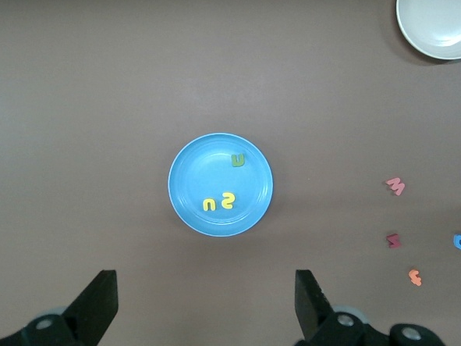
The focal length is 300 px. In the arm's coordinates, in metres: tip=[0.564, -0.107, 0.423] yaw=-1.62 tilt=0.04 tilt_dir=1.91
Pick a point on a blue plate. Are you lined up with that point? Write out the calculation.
Blue plate: pixel (219, 176)
Spot straight below the gripper: (229, 171)
Gap right in the image ≈ -0.020 m
Gap up in the image ≈ -0.008 m
Image right, in the arm's axes = (cos(yaw), sin(yaw)) = (cos(-1.62), sin(-1.62)) = (-0.049, -0.999)
Image up, in the arm's axes = (-sin(yaw), cos(yaw)) = (0.999, -0.049)
Move = gap right × image right + gap up × image up = -0.020 × (-0.049, -0.999) + (-0.008) × (0.999, -0.049) = (-0.007, 0.020) m
Goal = tip + move = (0.564, -0.107) + (-0.007, 0.020) = (0.557, -0.087) m
Distance to move = √((-0.007)² + 0.020²) = 0.021 m
Lined up (within 0.02 m)? 0.021 ≥ 0.02, so no
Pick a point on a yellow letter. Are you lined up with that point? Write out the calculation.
Yellow letter: pixel (228, 201)
Spot straight below the gripper: (229, 171)
Gap right in the image ≈ -0.004 m
Gap up in the image ≈ -0.058 m
Image right, in the arm's axes = (cos(yaw), sin(yaw)) = (cos(-1.62), sin(-1.62)) = (-0.049, -0.999)
Image up, in the arm's axes = (-sin(yaw), cos(yaw)) = (0.999, -0.049)
Move = gap right × image right + gap up × image up = -0.004 × (-0.049, -0.999) + (-0.058) × (0.999, -0.049) = (-0.058, 0.007) m
Goal = tip + move = (0.564, -0.107) + (-0.058, 0.007) = (0.506, -0.100) m
Distance to move = √((-0.058)² + 0.007²) = 0.058 m
Lined up (within 0.02 m)? 0.058 ≥ 0.02, so no
